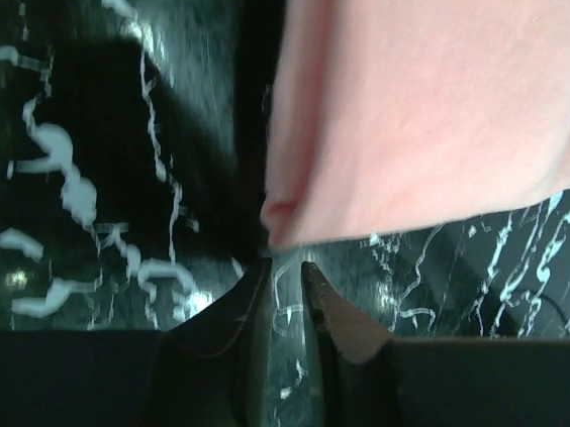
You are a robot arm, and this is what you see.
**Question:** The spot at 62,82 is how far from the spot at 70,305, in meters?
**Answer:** 0.068 meters.

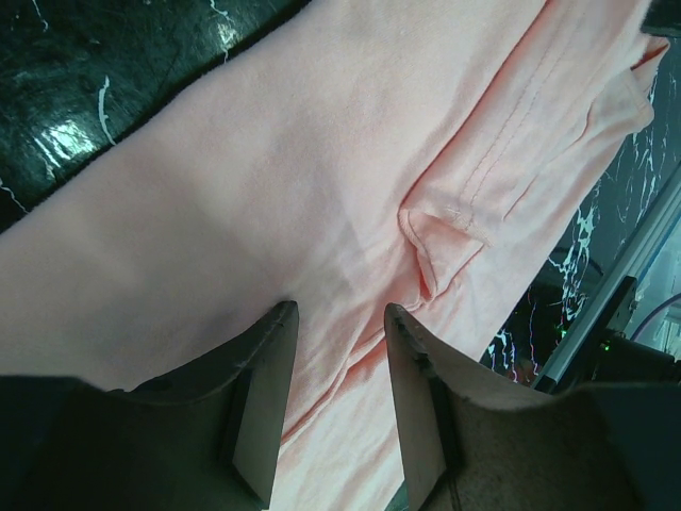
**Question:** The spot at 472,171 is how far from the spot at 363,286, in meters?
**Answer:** 0.067 meters.

